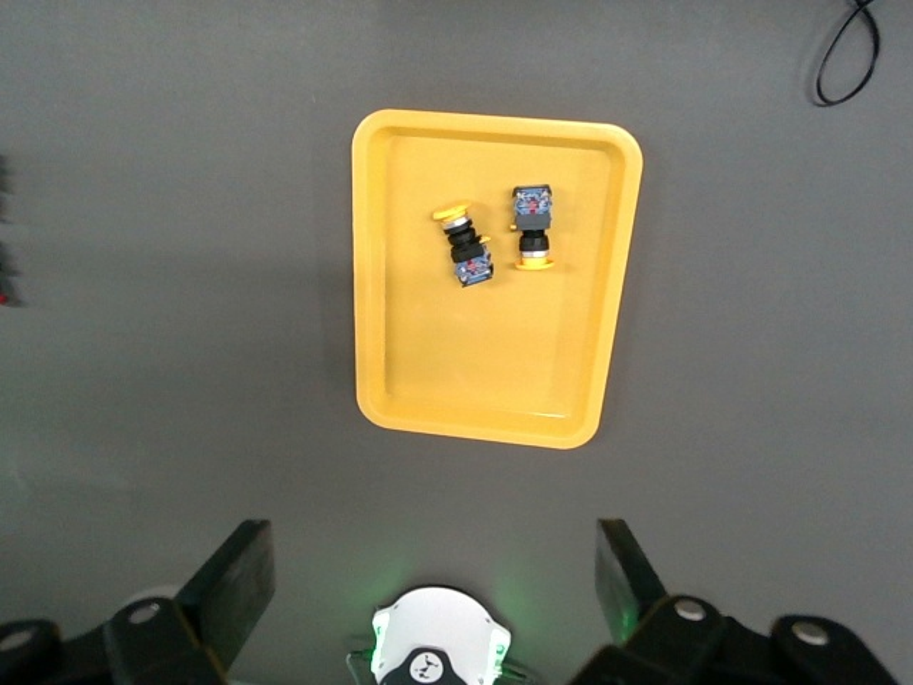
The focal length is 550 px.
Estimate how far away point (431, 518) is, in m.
0.703
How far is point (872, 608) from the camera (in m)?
0.668
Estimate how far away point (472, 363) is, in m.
0.613
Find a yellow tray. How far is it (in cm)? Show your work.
Pixel: (500, 360)
Opposite edges: (477, 438), (499, 117)
Size in the image = √((499 − 477)² + (438 − 117)²) = 322 px
Actual size ≈ 33.4 cm
Distance from the camera = focal length × actual size / size in the image = 550 × 33.4 / 322 = 57.0 cm
